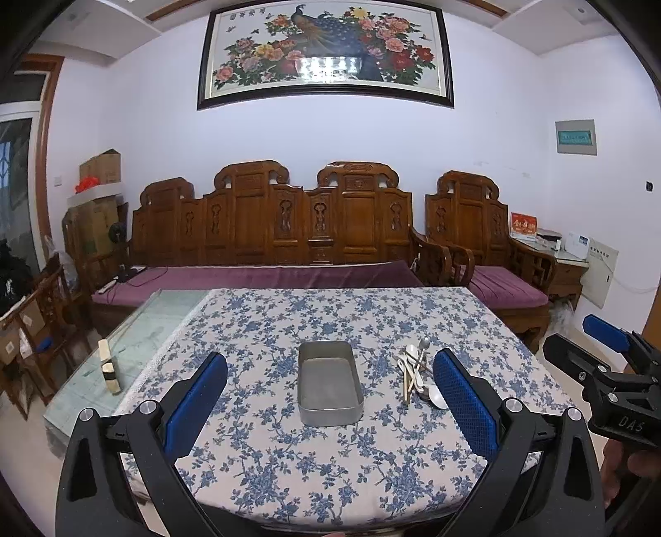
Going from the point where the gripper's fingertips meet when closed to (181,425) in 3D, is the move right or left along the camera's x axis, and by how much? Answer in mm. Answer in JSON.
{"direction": "left", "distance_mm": 51}

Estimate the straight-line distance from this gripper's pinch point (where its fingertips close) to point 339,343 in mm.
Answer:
479

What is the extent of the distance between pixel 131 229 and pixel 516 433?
7.489ft

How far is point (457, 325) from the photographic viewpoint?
28.69 inches

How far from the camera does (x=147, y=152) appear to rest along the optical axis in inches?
56.07

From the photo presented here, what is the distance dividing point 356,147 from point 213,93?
1.116 meters

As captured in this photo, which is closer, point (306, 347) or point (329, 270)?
point (306, 347)

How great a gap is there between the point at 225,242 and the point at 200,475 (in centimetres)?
149.9

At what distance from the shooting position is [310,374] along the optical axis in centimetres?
55.5

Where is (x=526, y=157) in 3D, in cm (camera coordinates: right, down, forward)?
(157.4, -99.5, 139.7)

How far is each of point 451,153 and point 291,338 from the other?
5.264 ft

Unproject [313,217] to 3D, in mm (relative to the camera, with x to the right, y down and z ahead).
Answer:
(-106, -402, 1567)

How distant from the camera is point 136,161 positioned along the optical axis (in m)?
1.442

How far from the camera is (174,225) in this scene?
61.64 inches

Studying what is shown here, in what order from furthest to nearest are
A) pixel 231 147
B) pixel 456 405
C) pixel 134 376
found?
pixel 231 147
pixel 134 376
pixel 456 405

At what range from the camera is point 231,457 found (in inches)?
13.38

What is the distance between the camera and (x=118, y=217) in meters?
1.480

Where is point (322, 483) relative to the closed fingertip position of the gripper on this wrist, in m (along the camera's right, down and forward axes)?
(-0.013, 0.286, 0.179)

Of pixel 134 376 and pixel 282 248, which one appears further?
pixel 282 248

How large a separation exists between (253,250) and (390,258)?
2.888 feet

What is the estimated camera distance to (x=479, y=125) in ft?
4.459

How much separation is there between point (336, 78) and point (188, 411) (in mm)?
1839

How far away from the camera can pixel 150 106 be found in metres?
1.273

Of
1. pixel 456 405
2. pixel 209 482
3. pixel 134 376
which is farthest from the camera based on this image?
pixel 134 376

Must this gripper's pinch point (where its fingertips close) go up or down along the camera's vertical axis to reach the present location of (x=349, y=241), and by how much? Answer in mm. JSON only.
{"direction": "up", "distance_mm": 285}

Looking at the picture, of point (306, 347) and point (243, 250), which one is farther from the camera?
point (243, 250)

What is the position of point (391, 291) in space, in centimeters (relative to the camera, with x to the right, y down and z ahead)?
(23.7, 4.1, 95.8)
